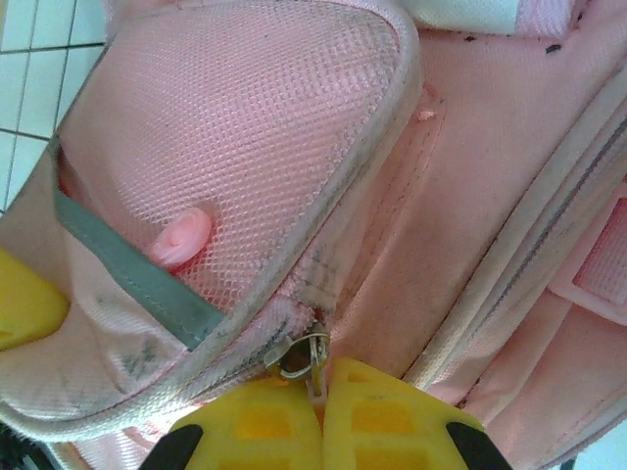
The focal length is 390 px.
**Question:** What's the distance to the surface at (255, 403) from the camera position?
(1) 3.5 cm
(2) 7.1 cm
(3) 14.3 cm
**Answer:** 2

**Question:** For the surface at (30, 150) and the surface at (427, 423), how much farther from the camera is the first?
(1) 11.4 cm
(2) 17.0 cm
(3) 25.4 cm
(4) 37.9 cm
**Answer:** 4

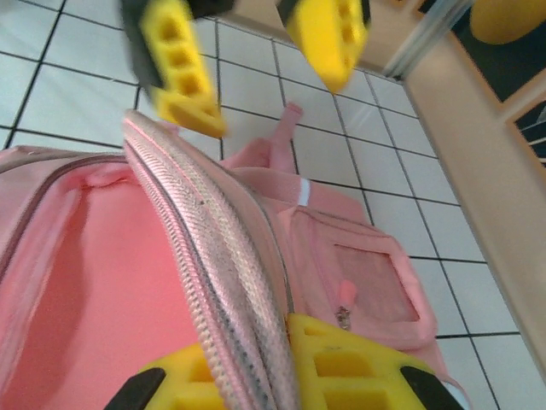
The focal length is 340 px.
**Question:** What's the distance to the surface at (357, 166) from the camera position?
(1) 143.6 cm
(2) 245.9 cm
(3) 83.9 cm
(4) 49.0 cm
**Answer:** 4

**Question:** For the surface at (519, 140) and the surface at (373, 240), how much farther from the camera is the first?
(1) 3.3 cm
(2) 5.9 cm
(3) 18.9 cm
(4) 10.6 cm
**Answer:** 3

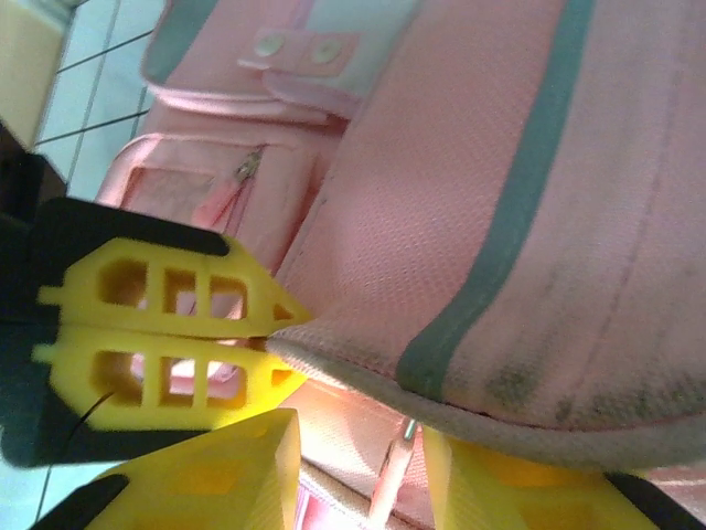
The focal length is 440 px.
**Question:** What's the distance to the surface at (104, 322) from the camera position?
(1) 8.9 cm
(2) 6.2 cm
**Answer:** 1

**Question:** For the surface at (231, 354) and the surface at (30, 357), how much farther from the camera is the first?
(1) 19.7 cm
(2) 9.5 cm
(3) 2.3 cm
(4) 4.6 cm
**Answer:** 3

